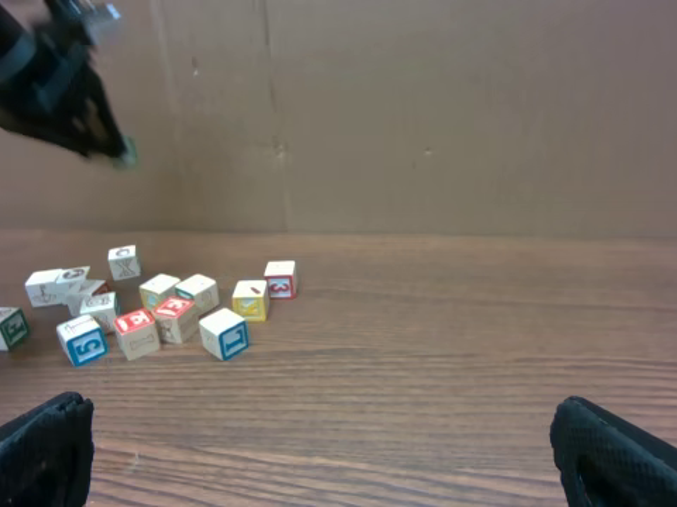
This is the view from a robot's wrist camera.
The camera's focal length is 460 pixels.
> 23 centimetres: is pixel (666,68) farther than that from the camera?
Yep.
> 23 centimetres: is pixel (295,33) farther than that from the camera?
Yep.
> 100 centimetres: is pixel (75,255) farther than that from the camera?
Nope.
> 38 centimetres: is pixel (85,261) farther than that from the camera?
Yep.
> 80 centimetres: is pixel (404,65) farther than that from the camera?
Nope.
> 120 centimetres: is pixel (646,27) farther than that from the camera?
Nope.
